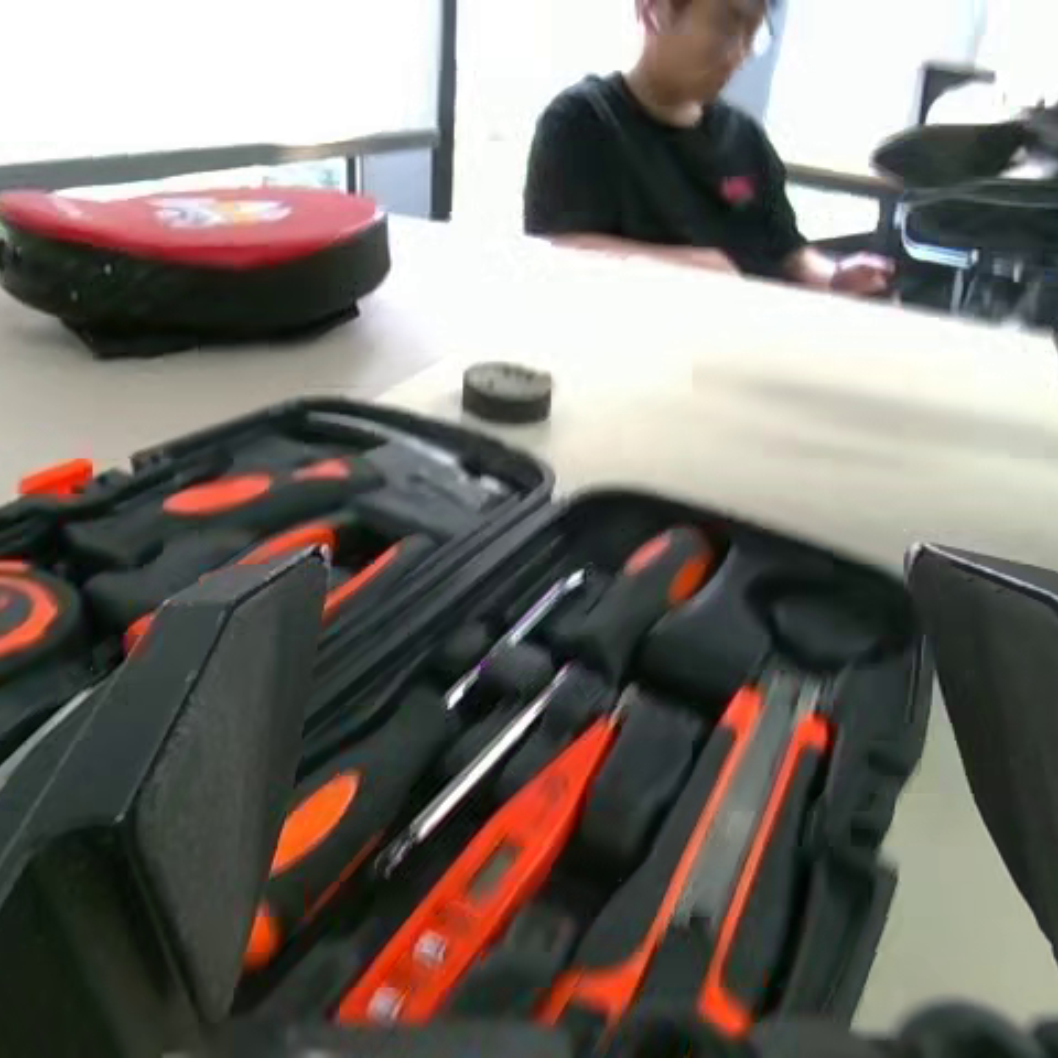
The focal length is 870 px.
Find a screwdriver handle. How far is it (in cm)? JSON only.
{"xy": [671, 567], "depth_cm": 30.1}
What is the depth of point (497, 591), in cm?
28.1
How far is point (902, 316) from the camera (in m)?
0.76
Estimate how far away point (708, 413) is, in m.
0.50
